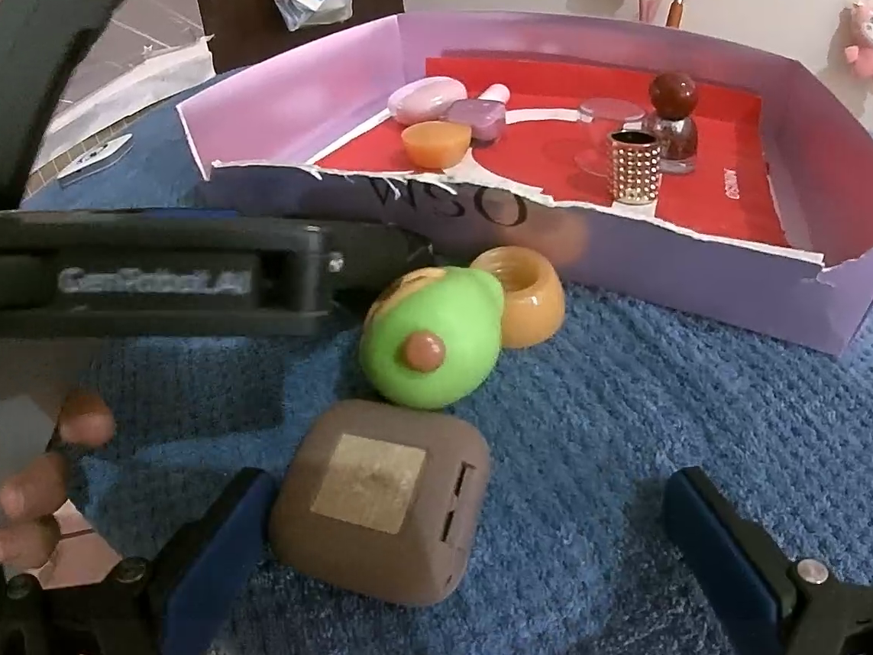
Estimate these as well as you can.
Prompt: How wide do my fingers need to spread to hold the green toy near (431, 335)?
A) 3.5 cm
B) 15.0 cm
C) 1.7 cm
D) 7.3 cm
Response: A)

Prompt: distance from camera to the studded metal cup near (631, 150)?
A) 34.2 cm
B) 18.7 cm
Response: B)

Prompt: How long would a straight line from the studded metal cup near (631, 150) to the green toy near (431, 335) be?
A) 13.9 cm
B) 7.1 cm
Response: A)

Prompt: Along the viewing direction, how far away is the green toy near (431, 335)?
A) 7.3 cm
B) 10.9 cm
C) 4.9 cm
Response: B)

